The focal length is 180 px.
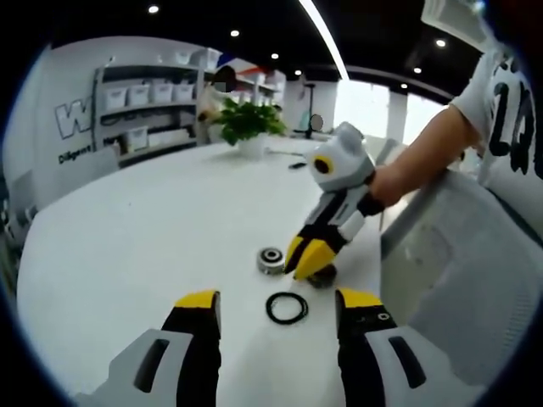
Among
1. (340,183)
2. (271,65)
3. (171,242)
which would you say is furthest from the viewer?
(271,65)

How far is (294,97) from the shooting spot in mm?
4363

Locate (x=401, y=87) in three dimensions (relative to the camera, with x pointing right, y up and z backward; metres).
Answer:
(3.476, 3.344, -3.221)

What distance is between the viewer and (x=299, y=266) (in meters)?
0.18

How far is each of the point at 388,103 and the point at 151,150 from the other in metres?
5.43

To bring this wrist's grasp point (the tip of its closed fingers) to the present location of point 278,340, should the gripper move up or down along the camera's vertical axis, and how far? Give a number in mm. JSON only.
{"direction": "down", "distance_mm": 80}

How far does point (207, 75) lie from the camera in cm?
198.4

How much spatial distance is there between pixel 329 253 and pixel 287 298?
8.0 cm

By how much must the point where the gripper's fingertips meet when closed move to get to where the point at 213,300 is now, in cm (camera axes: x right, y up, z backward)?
(-4.0, 0.6, 2.6)

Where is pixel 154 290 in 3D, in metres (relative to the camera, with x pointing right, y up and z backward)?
(-0.163, -0.110, -0.185)

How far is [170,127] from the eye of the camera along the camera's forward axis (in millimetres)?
2245

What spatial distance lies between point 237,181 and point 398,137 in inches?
201.57

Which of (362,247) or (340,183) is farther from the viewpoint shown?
(362,247)

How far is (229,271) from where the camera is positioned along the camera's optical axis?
0.24 m

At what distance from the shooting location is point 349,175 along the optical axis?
203 mm

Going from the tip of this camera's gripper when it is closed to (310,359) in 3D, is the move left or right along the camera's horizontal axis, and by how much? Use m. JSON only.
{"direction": "right", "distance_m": 0.031}

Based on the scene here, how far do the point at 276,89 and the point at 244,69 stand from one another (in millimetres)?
992

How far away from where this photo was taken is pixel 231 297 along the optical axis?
0.653ft

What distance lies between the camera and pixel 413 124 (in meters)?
3.45

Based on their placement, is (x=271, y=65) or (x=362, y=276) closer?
(x=362, y=276)

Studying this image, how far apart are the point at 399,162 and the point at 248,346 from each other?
12.52 inches

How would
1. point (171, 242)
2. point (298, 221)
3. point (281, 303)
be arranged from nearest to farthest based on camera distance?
point (281, 303), point (171, 242), point (298, 221)

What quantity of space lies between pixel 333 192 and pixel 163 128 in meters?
2.88

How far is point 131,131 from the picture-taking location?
1506 millimetres

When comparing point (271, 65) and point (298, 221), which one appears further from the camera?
point (271, 65)

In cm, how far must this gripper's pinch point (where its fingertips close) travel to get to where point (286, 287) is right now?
11.4

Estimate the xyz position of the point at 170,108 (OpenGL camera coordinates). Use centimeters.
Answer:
(-145.1, 137.8, -188.1)
